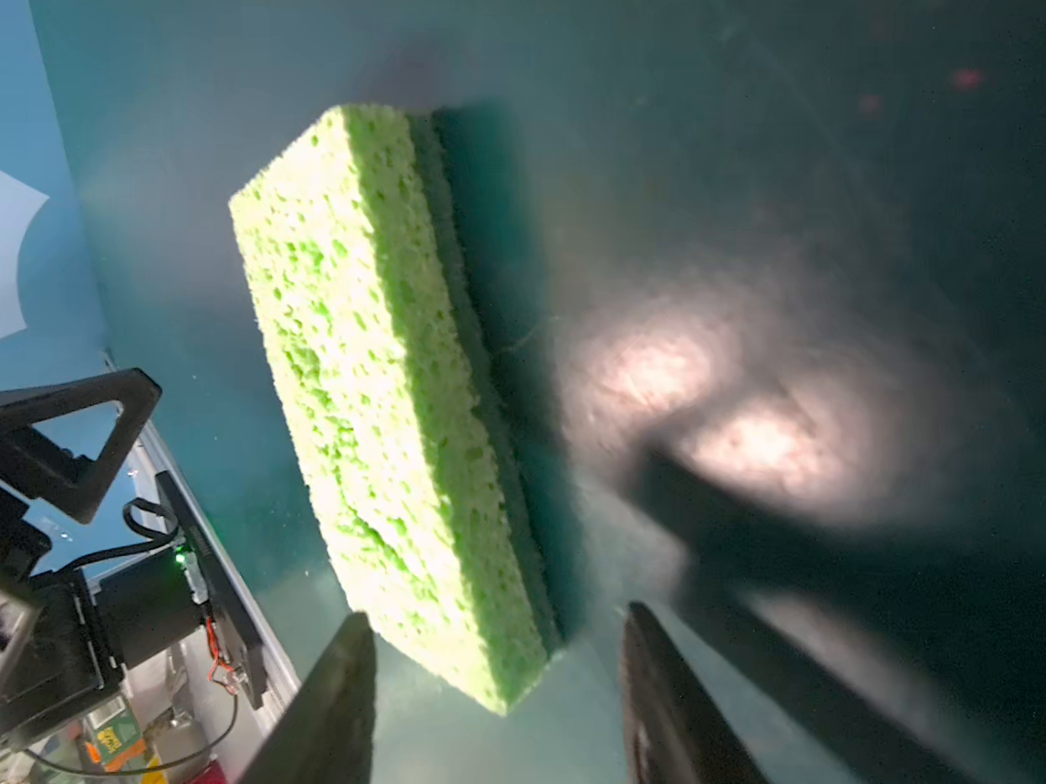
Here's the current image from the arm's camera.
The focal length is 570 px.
The length of the green sponge at x=406, y=466 is about 4.4 in.
In camera coordinates, the green sponge at x=406, y=466 has a depth of 4.4 in.
